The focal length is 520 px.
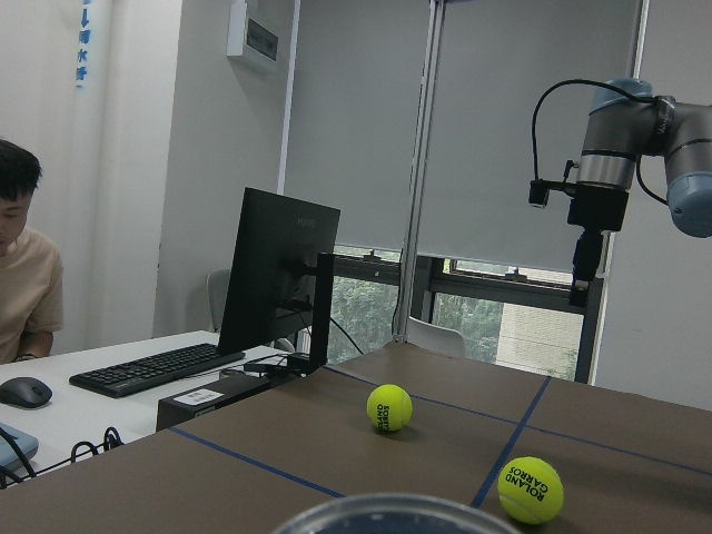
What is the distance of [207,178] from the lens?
2.381 m

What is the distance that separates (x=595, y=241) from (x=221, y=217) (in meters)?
2.054

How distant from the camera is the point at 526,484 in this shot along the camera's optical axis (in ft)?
1.784

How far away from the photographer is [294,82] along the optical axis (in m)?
2.871

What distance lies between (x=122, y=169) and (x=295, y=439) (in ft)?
6.253

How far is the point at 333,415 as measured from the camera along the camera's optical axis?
0.810 metres

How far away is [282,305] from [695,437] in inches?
32.55

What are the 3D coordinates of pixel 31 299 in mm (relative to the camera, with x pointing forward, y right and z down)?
(1273, -802, 76)

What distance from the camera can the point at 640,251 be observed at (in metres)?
2.227

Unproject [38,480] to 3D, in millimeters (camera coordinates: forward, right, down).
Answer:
(526, -325, 216)

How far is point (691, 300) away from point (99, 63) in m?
2.686

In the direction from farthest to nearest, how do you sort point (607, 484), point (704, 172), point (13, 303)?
point (13, 303) → point (607, 484) → point (704, 172)

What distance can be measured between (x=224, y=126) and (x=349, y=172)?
2.294 feet

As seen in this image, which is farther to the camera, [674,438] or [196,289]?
[196,289]

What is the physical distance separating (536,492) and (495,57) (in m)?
2.294

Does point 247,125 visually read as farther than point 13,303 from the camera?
Yes

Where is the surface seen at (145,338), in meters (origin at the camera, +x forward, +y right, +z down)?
(2.234, -0.912, 0.301)

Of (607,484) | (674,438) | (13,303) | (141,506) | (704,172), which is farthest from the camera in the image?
(13,303)

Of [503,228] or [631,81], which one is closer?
[631,81]

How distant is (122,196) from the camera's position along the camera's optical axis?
7.334 ft

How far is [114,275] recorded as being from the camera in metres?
2.272

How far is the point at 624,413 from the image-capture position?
99.9 centimetres

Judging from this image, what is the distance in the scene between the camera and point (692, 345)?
2.163m
